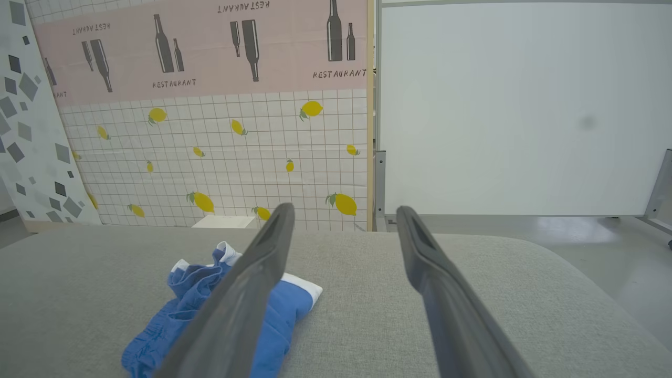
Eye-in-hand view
Query: From where this photo was taken, how far away is the garment located at [184, 310]?
Result: Somewhere near 0.243 m.
Query: So how far away from us is the spot at [429, 197] in this picture?
Result: 1.139 m, roughly.
Query: How much is the distance from the spot at [505, 118] to the garment located at [184, 310]?
Result: 1.159 m
Query: What's the z-distance of the spot at [505, 118] from the camera?
Result: About 0.992 m from the camera.
Query: How far would I have to move to get from the spot at [296, 356] to the spot at [416, 198] in a straight line?
Result: I'd say 0.984 m.
